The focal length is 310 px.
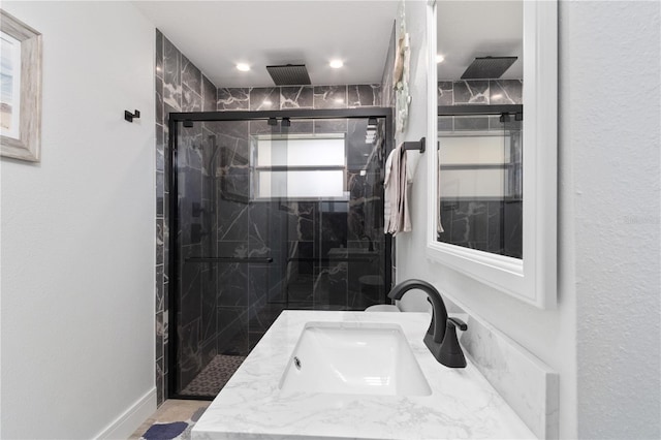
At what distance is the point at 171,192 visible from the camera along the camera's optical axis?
7.01 ft

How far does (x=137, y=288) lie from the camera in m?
1.86

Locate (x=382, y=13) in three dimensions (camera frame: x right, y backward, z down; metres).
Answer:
(0.31, -1.84, -1.23)

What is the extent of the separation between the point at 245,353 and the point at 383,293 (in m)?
1.07

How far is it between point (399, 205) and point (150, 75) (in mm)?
1762

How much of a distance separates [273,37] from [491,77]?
6.15 feet

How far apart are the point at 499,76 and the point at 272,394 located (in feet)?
2.51

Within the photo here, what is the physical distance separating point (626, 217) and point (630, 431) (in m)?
0.27

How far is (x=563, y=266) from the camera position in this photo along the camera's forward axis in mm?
439

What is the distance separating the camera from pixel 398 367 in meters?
0.86

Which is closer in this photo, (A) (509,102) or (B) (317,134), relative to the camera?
(A) (509,102)

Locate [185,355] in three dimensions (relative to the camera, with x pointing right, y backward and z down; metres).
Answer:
(-1.01, -2.17, 0.95)

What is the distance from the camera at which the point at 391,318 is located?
1.04 meters

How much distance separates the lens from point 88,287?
1.50 m

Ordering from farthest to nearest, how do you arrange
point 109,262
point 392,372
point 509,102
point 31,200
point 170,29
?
point 170,29 → point 109,262 → point 31,200 → point 392,372 → point 509,102

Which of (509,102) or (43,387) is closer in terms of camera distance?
(509,102)

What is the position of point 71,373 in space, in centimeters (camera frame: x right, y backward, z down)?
(-118, -141, 70)

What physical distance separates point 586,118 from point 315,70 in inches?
98.5

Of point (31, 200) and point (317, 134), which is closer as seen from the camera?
point (31, 200)

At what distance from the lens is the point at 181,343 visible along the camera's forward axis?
2.16 metres

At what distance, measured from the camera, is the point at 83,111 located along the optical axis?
147cm

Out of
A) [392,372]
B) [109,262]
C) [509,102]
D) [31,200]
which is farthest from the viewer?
[109,262]

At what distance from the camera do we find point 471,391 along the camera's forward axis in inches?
23.4
